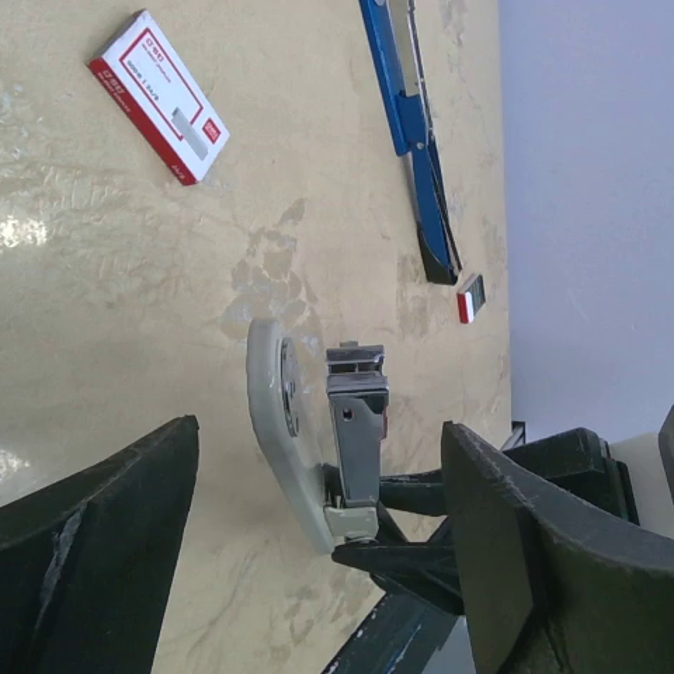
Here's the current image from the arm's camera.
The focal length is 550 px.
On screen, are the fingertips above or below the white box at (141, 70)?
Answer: Below
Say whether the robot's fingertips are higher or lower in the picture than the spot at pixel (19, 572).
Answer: Higher
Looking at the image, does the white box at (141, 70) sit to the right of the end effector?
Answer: No
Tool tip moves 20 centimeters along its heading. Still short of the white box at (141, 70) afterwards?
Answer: No
